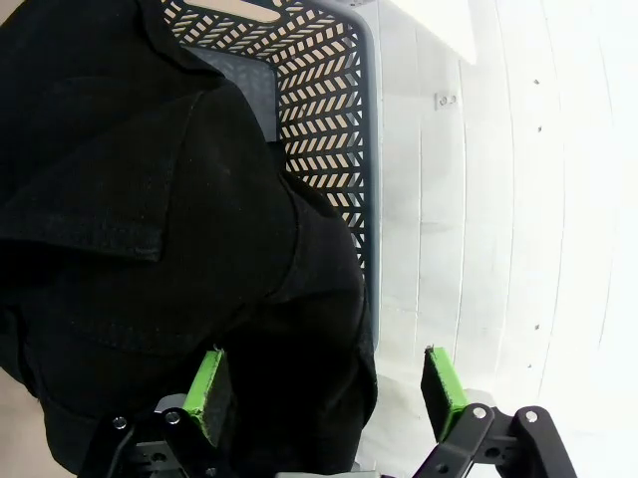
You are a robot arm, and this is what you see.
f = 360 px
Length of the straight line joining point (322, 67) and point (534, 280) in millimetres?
1176 millimeters
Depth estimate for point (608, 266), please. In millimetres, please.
933 millimeters
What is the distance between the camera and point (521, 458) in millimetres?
79 millimeters
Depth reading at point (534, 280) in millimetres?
1136 millimeters
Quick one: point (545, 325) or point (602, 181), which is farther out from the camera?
Point (545, 325)
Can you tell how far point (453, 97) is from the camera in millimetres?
1305 millimeters
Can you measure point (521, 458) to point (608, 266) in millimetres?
1258 millimeters
